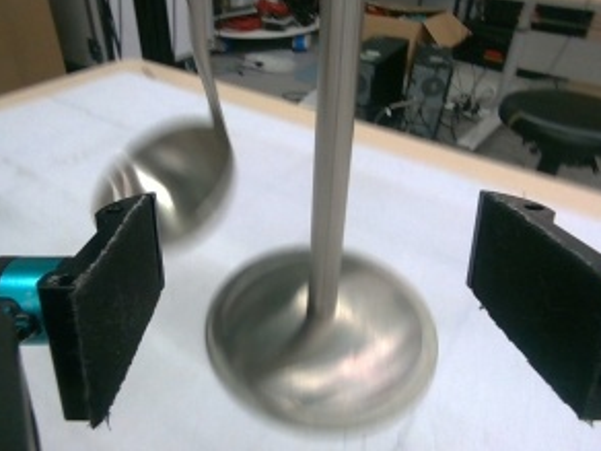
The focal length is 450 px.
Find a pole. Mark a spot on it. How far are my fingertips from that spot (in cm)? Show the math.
Where the fingertips would meet: at (304, 229), depth ~ 11.2 cm
Pole: at (338, 132), depth ~ 21.3 cm
Forward = object depth - fingertip depth = 21.3 - 11.2 = 10.1 cm
Right of the fingertips ~ 2.4 cm
Down from the fingertips ~ -4.0 cm
Distance = sqrt(forward**2 + right**2 + down**2) = sqrt(10.1**2 + 2.4**2 + (-4.0)**2) = 11.1 cm
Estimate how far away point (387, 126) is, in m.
1.886
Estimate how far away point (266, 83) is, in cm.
253.3
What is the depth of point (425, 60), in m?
1.684
